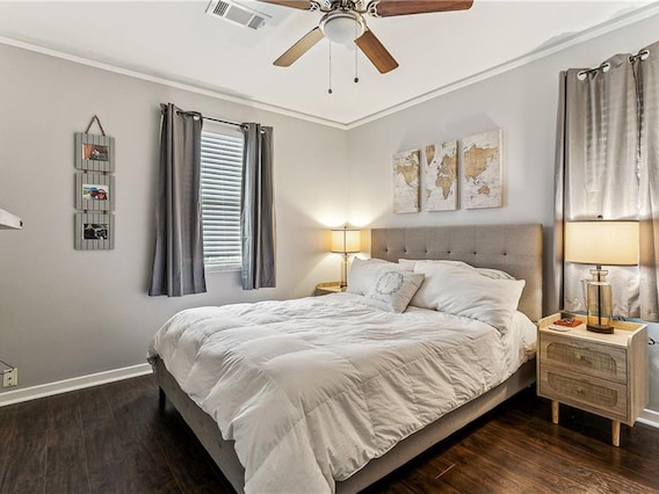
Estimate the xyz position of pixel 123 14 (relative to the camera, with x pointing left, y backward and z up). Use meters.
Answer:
(1.40, -2.35, 1.58)

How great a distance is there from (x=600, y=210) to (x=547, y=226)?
414mm

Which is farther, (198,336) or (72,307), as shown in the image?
(72,307)

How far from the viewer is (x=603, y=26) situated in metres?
2.53

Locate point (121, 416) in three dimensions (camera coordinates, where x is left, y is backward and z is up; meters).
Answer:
(1.47, -2.44, -1.20)

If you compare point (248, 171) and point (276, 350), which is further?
point (248, 171)

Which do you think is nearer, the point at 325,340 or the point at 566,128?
the point at 325,340

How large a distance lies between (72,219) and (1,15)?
146 cm

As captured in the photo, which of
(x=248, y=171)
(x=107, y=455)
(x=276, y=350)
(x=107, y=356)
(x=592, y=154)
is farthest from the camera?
(x=248, y=171)

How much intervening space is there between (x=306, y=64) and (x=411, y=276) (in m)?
2.05

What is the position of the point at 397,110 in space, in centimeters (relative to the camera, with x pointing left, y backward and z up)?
(-78, -407, 158)

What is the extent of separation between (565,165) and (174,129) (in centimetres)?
333

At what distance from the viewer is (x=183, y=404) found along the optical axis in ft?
6.78

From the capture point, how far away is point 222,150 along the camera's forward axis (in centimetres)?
373

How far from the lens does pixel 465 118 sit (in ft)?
11.2

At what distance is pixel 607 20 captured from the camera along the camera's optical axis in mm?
2477

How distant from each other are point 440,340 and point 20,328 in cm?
310

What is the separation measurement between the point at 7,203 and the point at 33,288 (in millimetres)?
671

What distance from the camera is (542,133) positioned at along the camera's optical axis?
291 centimetres

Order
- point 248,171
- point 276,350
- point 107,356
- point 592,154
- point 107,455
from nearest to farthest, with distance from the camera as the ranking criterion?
point 276,350 → point 107,455 → point 592,154 → point 107,356 → point 248,171

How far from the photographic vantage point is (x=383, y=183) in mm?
4266

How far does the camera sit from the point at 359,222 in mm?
4609

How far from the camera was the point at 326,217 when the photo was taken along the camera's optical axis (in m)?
4.58
